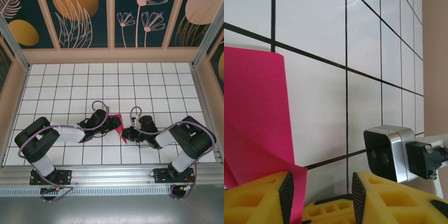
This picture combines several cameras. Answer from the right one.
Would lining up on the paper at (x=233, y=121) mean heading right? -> No.
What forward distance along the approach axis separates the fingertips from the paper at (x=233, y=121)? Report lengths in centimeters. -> 2.7
